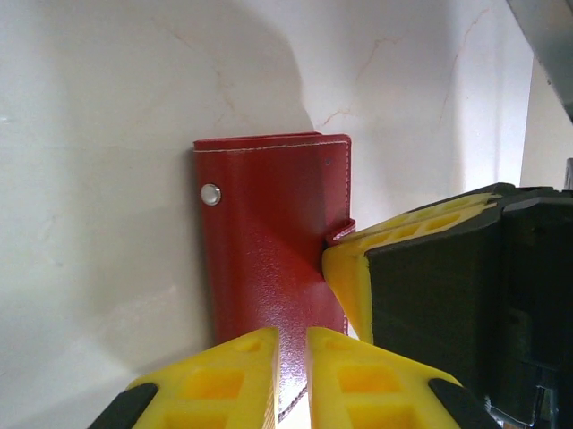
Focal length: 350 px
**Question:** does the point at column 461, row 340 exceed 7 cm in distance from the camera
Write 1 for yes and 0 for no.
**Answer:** 1

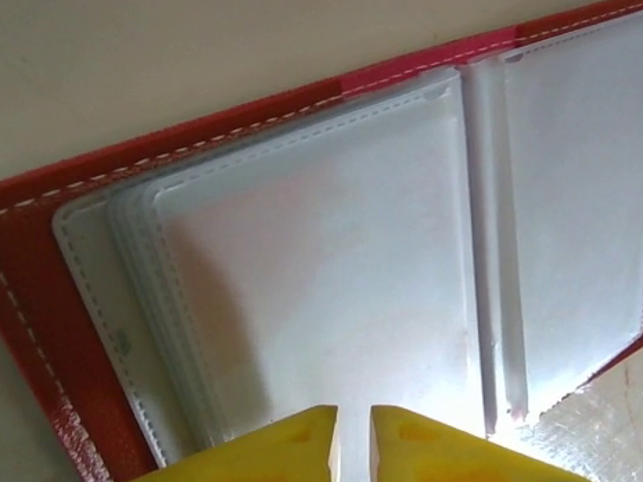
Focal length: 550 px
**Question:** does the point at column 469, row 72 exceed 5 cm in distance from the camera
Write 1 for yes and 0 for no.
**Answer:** 1

